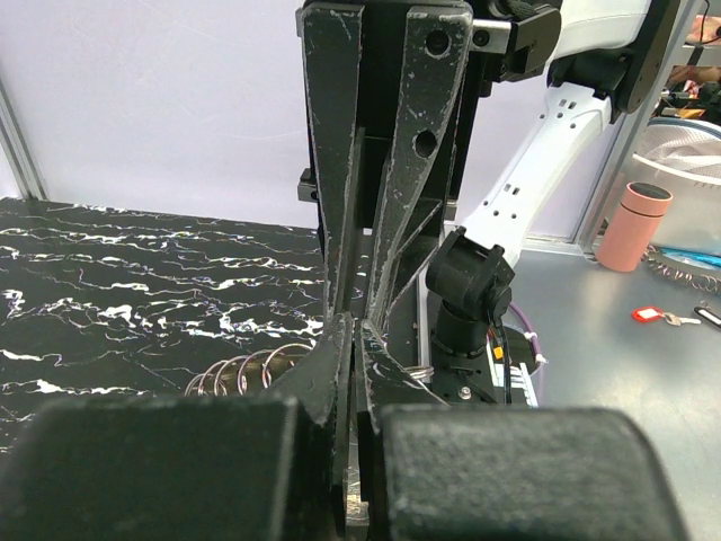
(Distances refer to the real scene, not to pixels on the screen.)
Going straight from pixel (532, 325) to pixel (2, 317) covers 681 mm.
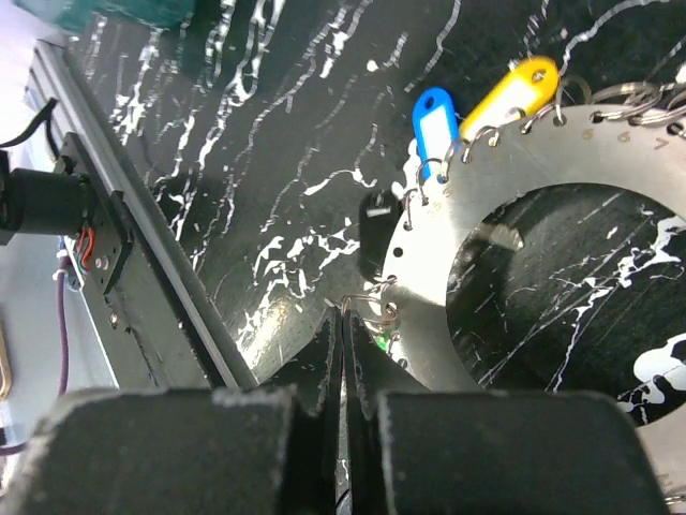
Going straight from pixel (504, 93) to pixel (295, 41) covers 146 mm.
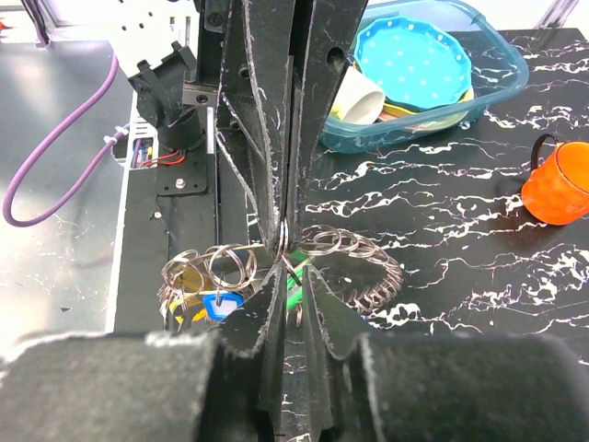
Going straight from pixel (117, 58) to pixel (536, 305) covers 587 mm.
